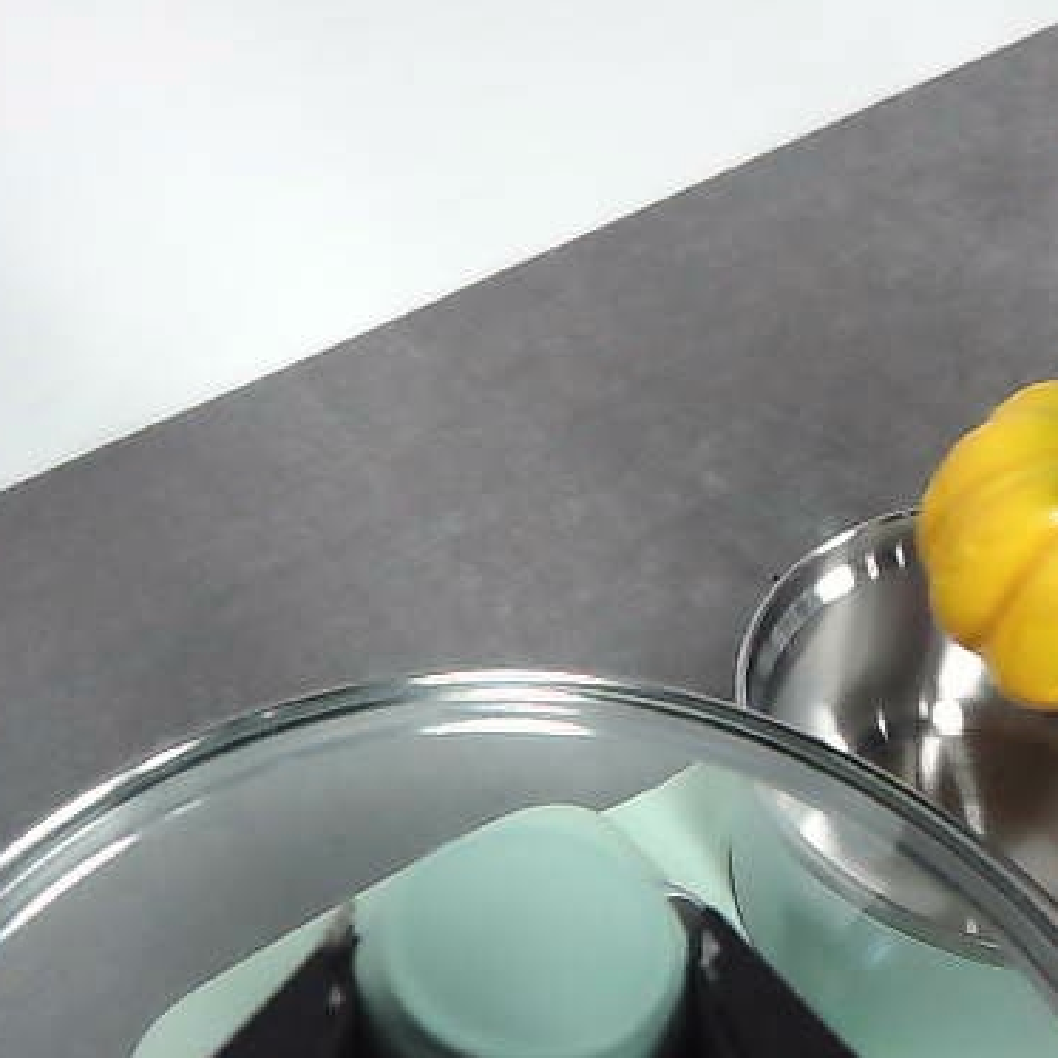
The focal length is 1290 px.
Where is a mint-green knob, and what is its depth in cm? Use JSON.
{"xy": [520, 962], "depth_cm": 10.3}
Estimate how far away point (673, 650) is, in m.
0.553
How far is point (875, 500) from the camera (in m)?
0.603
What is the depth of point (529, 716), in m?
0.189
